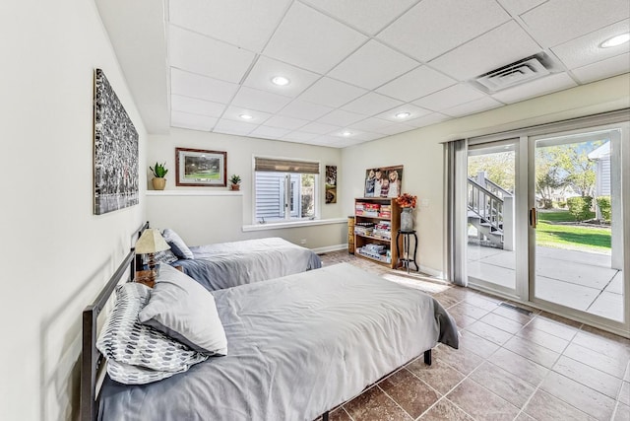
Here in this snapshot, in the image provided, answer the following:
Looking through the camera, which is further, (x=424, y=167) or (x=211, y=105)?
(x=424, y=167)

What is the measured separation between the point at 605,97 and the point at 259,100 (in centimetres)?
361

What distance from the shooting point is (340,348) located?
142 centimetres

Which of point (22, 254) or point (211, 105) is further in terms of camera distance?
point (211, 105)

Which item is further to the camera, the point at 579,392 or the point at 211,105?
the point at 211,105

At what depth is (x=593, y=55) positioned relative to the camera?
6.74ft

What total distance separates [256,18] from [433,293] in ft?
12.0

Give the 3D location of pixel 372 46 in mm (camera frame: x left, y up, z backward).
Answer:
(-459, 1301, -1958)

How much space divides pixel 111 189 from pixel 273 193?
3.78 metres

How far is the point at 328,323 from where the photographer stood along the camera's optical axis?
5.07 ft

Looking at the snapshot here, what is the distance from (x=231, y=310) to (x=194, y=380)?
0.64 m

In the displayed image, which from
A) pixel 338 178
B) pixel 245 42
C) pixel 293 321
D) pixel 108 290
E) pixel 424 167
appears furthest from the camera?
pixel 338 178

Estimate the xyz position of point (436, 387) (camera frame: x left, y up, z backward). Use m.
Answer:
(-0.88, -1.28, -1.77)

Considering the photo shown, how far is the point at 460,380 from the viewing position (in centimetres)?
184

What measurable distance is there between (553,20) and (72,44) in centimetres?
278

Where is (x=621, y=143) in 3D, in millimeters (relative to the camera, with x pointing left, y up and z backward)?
(-2986, 652, -2395)

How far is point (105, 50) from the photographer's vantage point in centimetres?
156

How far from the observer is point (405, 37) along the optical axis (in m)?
1.85

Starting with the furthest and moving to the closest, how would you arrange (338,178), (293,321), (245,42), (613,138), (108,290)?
(338,178) → (613,138) → (245,42) → (293,321) → (108,290)

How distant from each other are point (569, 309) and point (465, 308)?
1.04m

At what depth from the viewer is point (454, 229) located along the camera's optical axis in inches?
148

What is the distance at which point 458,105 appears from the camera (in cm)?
319

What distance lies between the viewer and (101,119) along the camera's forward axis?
54.0 inches
